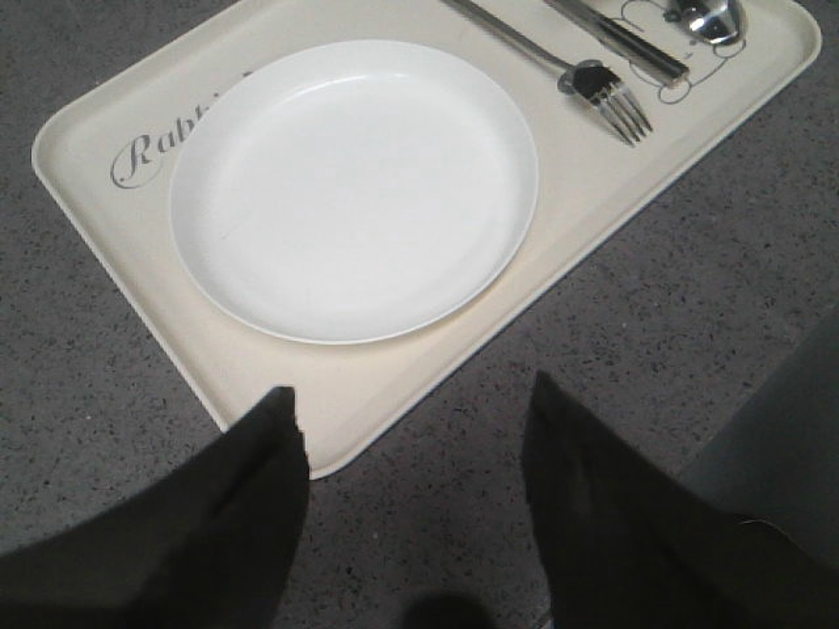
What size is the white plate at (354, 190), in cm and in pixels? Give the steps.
Actual span ≈ 18.4 cm
Opposite edges: (171, 191), (536, 191)
Apparent span = 536 - 171 = 365 px
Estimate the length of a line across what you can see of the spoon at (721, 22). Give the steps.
Actual span ≈ 3.2 cm
Opposite edges: (684, 22), (743, 22)
Apparent span = 743 - 684 = 59 px
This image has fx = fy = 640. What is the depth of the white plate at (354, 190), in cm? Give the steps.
Distance = focal length · actual span / apparent span = 640 · 18.4 / 365 = 32.3 cm
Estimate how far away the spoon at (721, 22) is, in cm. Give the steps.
Distance = focal length · actual span / apparent span = 640 · 3.2 / 59 = 34.7 cm
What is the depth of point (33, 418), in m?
0.30
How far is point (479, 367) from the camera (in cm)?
29.0
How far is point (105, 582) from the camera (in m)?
0.06
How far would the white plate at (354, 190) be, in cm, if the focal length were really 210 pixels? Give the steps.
Distance = focal length · actual span / apparent span = 210 · 18.4 / 365 = 10.6 cm
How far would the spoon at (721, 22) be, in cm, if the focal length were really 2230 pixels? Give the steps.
Distance = focal length · actual span / apparent span = 2230 · 3.2 / 59 = 120.9 cm
